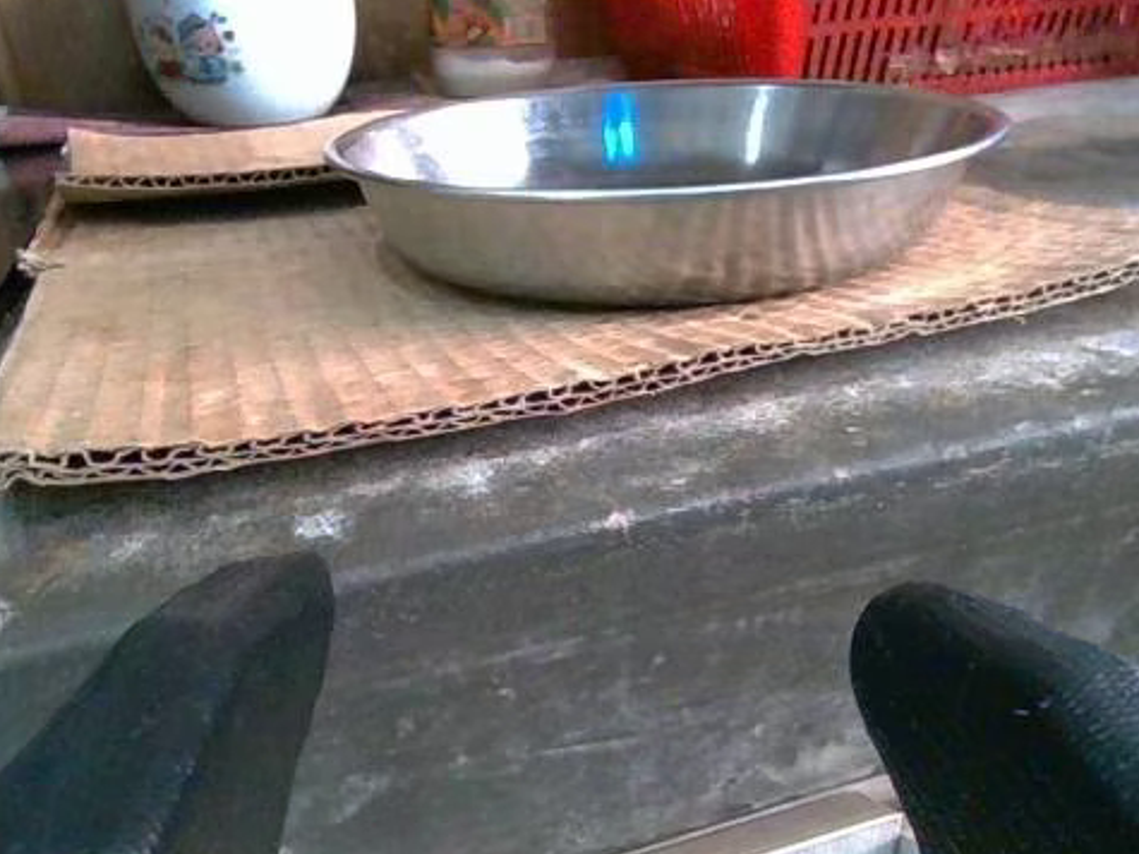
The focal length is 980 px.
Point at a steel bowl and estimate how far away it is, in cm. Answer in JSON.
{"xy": [591, 226], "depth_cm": 18.8}
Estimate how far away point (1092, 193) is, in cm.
30.4
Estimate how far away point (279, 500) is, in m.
0.157
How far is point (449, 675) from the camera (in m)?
0.152
